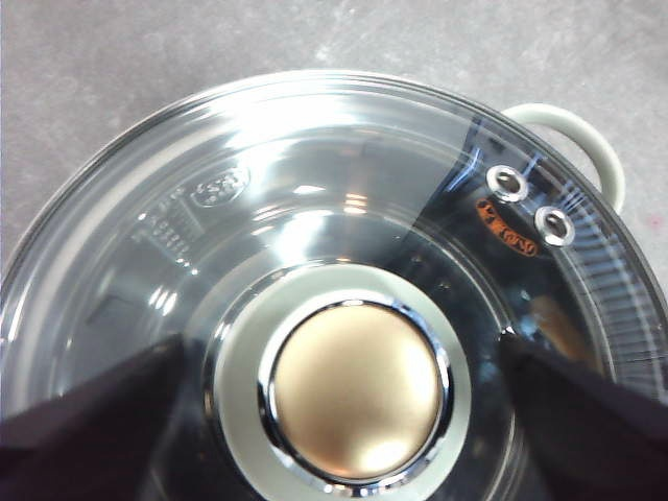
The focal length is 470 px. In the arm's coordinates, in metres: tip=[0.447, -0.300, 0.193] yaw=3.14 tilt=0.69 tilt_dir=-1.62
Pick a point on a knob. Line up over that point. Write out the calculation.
Knob: pixel (355, 391)
Spot straight below the gripper: (341, 346)
Offset right in the picture ~ 0.002 m
Offset up in the picture ~ -0.013 m
Picture right, in the arm's axes = (cos(yaw), sin(yaw)) = (cos(3.14), sin(3.14)) = (-1.000, 0.002)
Picture up, in the arm's axes = (-sin(yaw), cos(yaw)) = (-0.002, -1.000)
Move = offset right * picture right + offset up * picture up = 0.002 * (-1.000, 0.002) + (-0.013) * (-0.002, -1.000) = (-0.002, 0.013) m
Goal = tip + move = (0.447, -0.300) + (-0.002, 0.013) = (0.445, -0.287) m
Distance to move = sqrt((-0.002)**2 + 0.013**2) = 0.013 m
Lined up already (within 0.02 m)? 0.013 < 0.02, so yes
